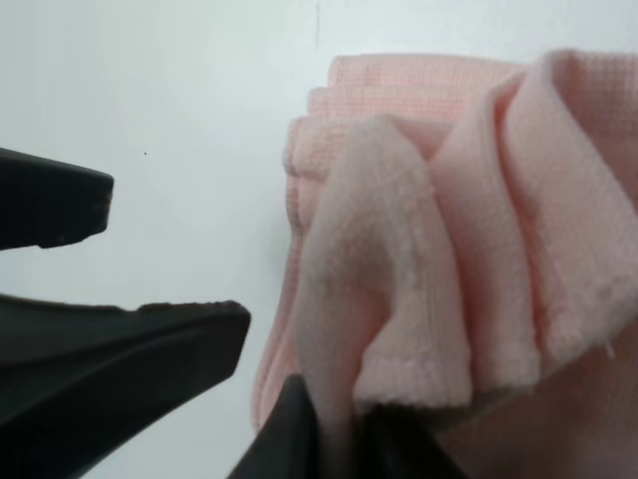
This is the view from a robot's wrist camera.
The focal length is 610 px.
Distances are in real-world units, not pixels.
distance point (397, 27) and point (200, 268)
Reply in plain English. Straight line: 12 centimetres.
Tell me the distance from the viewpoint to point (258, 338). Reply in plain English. Somewhere near 22 centimetres.
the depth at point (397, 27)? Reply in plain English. That's 16 centimetres.
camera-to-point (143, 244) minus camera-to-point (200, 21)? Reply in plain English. 5 centimetres behind.
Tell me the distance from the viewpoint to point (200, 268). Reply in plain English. Maybe 24 centimetres.
